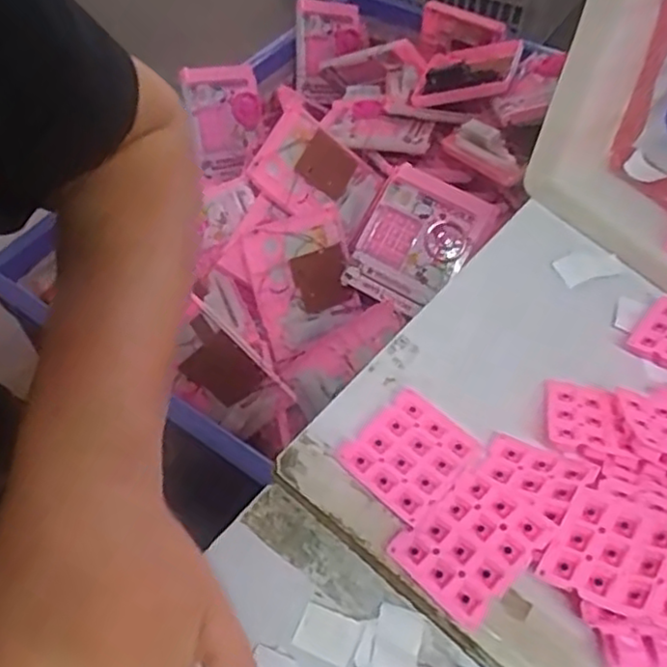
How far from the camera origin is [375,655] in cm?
31.4

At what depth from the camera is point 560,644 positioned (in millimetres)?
312

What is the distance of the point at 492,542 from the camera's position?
0.315 meters

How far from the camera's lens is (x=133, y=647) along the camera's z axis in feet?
0.725

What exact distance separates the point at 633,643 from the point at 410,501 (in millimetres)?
104

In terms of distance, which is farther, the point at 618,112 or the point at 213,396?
the point at 213,396

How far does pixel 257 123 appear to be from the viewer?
3.248ft

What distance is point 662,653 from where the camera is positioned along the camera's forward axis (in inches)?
11.42

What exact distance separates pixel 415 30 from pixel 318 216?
0.512 metres

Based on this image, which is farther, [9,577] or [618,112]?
[618,112]

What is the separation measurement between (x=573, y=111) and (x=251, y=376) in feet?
1.416

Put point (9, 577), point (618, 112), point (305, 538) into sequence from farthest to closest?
point (618, 112) → point (305, 538) → point (9, 577)

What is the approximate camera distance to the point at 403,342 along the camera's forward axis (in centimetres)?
40.1

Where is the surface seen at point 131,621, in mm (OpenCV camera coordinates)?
(-67, 94, 226)

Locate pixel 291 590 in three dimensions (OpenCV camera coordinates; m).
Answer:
(-0.020, 0.122, 0.331)

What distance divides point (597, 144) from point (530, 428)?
209 mm

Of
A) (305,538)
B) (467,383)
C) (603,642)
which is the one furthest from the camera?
(467,383)

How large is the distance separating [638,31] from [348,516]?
1.046ft

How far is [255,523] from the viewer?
1.141 ft

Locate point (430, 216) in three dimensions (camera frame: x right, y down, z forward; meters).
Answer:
(0.115, -0.139, 0.808)

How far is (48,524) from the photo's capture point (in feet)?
0.782

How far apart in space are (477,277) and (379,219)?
399mm
